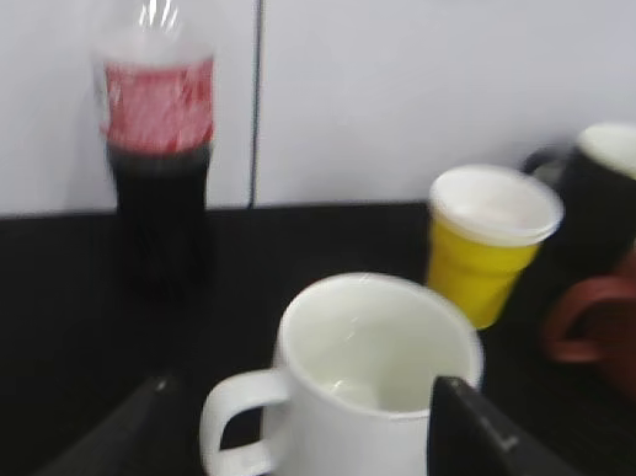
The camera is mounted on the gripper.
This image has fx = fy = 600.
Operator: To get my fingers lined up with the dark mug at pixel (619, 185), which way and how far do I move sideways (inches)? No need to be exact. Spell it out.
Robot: right by eight inches
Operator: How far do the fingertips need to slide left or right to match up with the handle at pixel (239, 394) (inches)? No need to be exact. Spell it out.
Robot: left by one inch
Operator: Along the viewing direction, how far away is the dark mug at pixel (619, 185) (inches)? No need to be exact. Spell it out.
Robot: sixteen inches
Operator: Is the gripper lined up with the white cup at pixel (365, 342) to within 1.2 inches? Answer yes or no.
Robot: no
